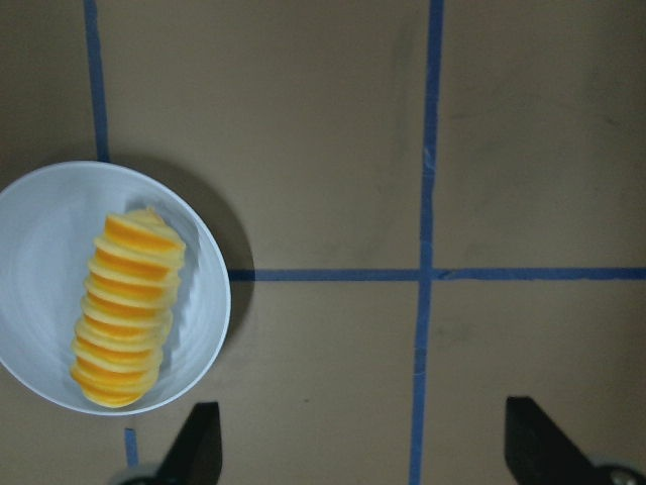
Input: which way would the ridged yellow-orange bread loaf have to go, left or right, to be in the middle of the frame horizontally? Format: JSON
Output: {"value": "right"}
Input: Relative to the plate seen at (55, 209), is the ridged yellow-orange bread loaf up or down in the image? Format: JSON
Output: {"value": "down"}
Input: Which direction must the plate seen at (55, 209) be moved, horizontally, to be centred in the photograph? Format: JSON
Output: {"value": "right"}
